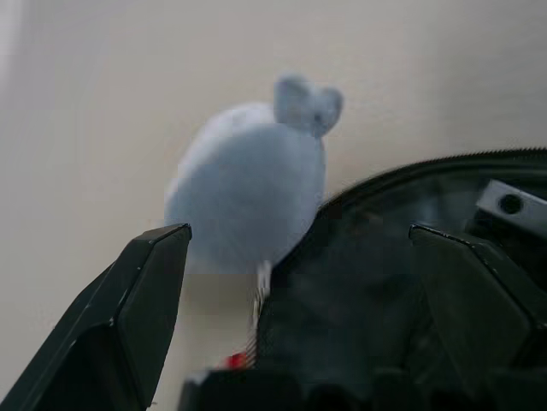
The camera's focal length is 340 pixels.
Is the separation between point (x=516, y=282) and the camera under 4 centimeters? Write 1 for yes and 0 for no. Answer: 0
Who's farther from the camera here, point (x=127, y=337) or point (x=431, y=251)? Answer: Point (x=431, y=251)
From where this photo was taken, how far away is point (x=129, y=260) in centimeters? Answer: About 7.2 centimeters
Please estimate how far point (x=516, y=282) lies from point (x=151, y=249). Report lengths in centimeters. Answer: About 7.7 centimeters
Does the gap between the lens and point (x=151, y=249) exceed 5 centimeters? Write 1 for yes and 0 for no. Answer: 1
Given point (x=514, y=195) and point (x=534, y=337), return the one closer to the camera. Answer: Point (x=534, y=337)
